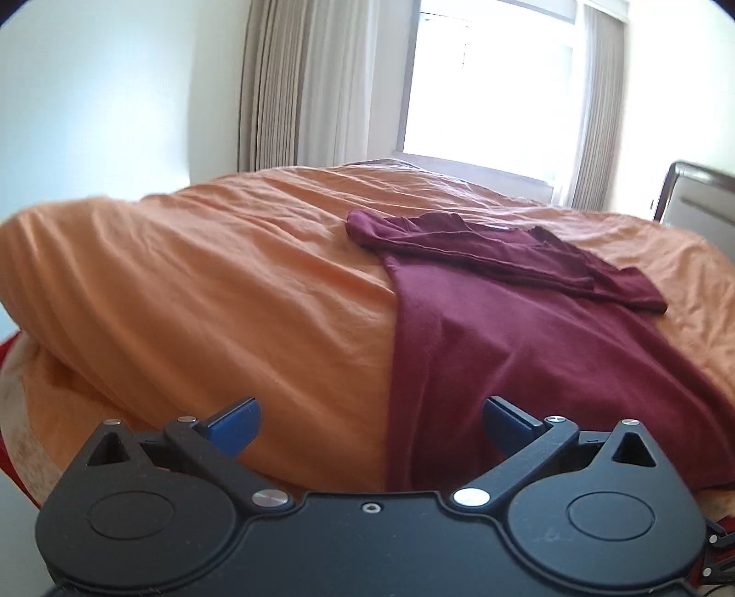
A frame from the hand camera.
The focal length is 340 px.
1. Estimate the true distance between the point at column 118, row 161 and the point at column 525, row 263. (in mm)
Approximately 1876 mm.
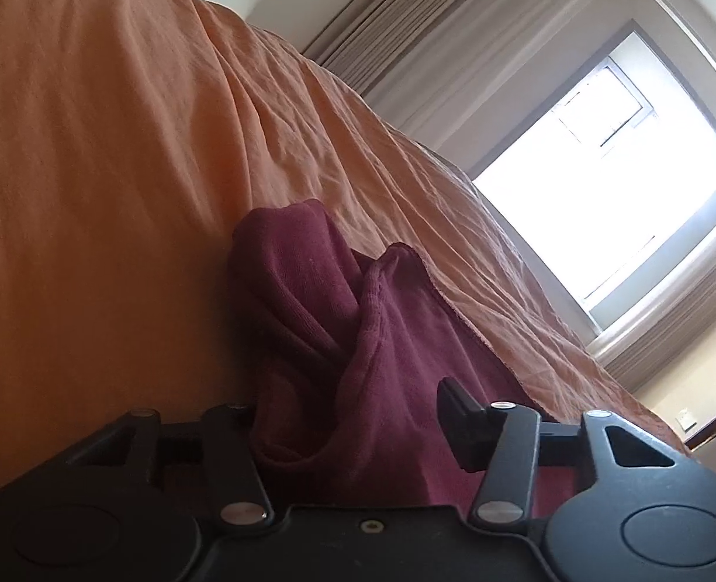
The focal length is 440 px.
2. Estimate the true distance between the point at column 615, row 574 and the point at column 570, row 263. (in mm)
Approximately 3429 mm.
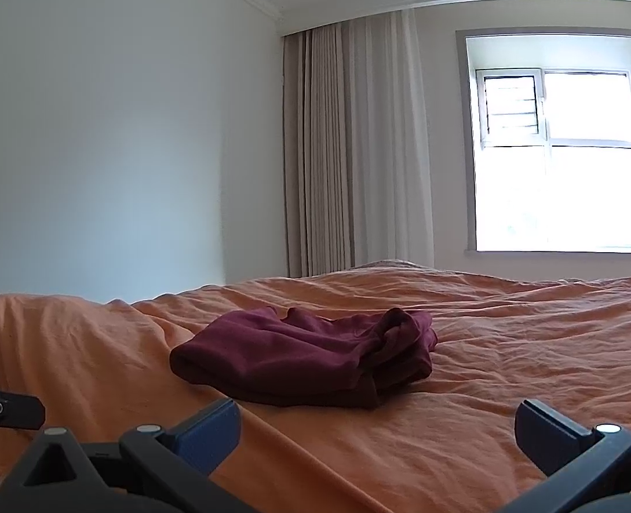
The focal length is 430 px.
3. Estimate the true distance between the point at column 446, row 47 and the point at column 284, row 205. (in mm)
Approximately 1702 mm.
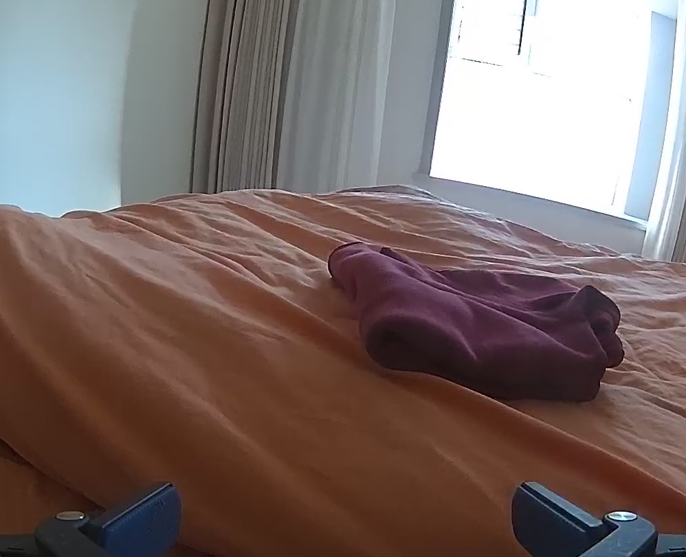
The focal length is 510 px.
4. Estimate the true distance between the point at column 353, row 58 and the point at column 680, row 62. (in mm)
Approximately 1902 mm.
